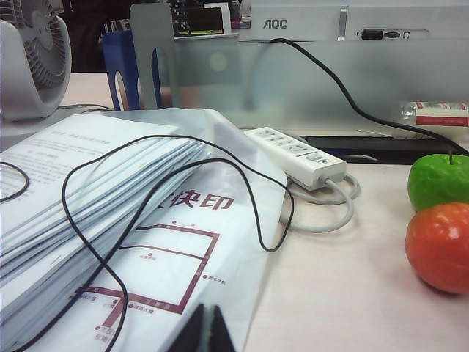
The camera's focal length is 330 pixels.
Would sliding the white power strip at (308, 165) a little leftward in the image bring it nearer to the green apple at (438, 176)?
no

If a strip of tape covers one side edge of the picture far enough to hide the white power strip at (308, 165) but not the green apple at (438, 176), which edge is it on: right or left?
left

